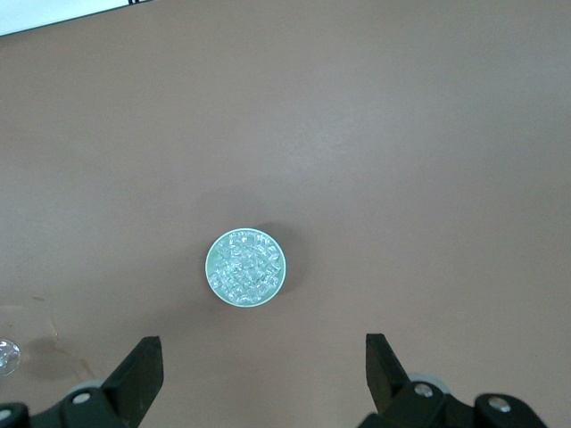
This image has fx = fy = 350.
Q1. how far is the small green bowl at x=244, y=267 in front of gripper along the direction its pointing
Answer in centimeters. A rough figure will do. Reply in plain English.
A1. The forward distance from the fingertips along the tool axis to the small green bowl at x=244, y=267 is 43 centimeters.

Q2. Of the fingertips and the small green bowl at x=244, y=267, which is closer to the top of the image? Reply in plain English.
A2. The small green bowl at x=244, y=267 is closer to the top edge than the fingertips.

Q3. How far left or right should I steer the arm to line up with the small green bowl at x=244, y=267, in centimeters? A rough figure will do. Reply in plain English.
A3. To line the gripper up with the small green bowl at x=244, y=267, it needs to move 6 centimeters to the left.

